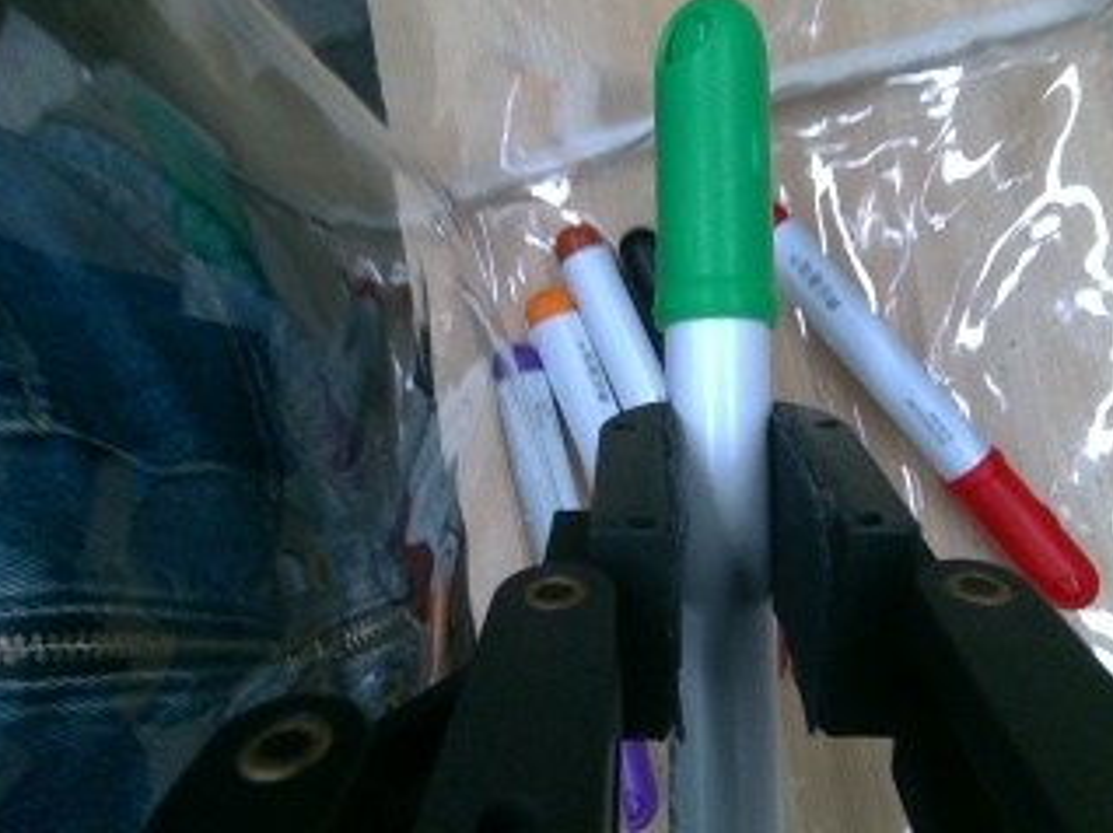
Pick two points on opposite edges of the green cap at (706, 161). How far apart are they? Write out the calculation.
True size ≈ 1.6 cm
Opposite edges: (659, 161), (768, 161)
Size in the image = 768 - 659 = 109 px
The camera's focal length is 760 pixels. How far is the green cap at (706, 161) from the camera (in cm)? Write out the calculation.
Depth = focal length * true size / size in the image = 760 * 1.6 / 109 = 11.2 cm
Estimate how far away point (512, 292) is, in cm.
22.3
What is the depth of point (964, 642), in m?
0.064
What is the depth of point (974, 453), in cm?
19.6
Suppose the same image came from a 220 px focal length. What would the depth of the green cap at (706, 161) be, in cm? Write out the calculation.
Depth = focal length * true size / size in the image = 220 * 1.6 / 109 = 3.2 cm
